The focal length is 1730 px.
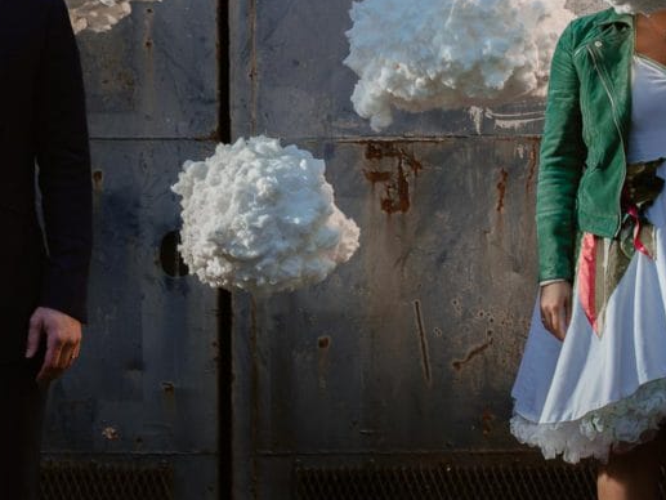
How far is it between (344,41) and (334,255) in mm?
668

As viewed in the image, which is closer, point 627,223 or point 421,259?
point 627,223

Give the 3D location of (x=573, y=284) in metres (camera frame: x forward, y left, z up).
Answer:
(3.96, -0.54, -0.08)

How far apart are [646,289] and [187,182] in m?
1.28

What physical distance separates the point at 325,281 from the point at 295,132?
415mm

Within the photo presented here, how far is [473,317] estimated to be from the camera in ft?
15.5

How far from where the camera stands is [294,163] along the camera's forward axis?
13.9 feet

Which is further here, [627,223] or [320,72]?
[320,72]

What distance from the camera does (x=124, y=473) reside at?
471 cm

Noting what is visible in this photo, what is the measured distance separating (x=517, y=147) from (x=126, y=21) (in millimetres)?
1117

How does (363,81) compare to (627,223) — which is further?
(363,81)

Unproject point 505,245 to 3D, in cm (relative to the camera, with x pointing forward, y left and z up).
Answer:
(474, -47, 1)

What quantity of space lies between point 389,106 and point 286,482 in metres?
1.07

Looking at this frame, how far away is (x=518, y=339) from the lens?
476 centimetres

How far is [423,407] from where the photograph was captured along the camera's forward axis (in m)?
4.73

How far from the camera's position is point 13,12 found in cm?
312

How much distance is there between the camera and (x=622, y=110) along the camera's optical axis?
3.80 m

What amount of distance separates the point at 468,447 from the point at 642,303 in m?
1.11

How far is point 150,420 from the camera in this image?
4710 mm

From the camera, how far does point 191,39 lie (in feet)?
15.4

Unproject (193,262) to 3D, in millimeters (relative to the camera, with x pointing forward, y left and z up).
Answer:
(4299, 348, -31)
